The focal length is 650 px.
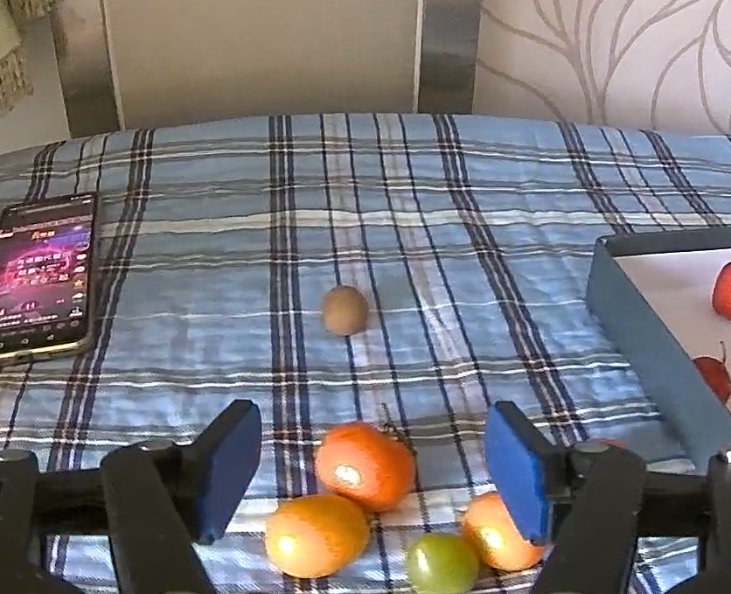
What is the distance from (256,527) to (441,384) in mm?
114

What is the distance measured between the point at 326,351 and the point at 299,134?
20.7 centimetres

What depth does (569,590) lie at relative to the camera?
65mm

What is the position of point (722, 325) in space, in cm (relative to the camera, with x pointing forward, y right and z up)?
(34.3, 20.9, -1.9)

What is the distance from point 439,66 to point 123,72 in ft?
0.954

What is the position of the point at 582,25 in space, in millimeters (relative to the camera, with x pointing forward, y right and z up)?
(601, 222, 275)

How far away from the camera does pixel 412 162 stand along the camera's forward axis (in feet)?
1.541

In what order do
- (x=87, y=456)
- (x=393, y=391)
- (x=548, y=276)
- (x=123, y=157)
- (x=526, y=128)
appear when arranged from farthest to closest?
(x=526, y=128)
(x=123, y=157)
(x=548, y=276)
(x=393, y=391)
(x=87, y=456)

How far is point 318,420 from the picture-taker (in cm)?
29.4

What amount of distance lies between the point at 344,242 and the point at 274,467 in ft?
0.566

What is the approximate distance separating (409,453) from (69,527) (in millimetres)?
178

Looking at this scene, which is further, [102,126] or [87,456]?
[102,126]

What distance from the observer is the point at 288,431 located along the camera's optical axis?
0.288 m

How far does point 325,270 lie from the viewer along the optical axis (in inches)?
15.07

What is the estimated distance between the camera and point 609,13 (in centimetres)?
59.2

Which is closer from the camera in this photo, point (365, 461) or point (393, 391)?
point (365, 461)

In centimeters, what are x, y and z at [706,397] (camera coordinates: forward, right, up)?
(25.0, 14.5, -4.4)

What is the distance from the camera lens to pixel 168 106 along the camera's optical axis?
576mm

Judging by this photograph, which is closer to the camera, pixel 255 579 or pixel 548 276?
pixel 255 579

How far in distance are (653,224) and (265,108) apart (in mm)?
357

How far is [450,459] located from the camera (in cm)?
27.8

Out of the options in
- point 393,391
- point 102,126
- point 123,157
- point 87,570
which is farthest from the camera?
point 102,126

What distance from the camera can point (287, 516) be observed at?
226mm
